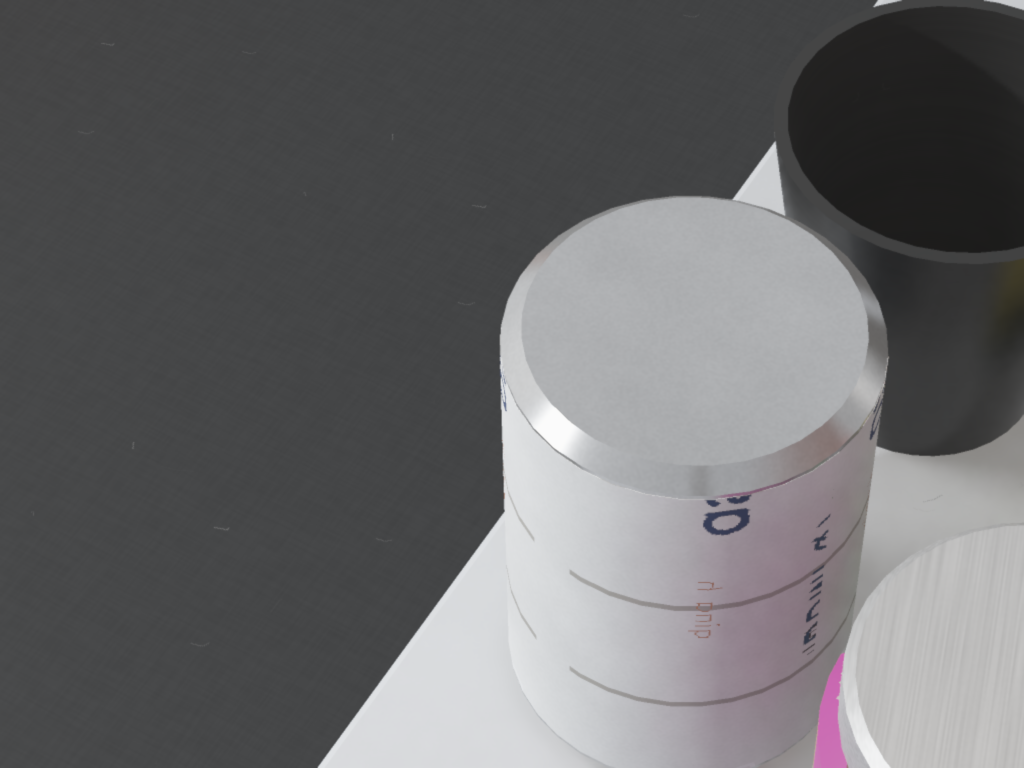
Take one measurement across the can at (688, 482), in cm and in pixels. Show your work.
Physical span ≈ 7.2 cm
Edge pixels: (504, 482), (870, 482)
Apparent span = 870 - 504 = 366 px
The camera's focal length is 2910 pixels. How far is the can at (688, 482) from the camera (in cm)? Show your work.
Depth = focal length · physical span / apparent span = 2910 · 7.2 / 366 = 57.2 cm
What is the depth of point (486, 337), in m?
1.678
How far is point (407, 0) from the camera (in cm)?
185.1
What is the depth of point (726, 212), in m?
0.571
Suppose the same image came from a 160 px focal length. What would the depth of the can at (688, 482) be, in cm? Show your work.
Depth = focal length · physical span / apparent span = 160 · 7.2 / 366 = 3.1 cm
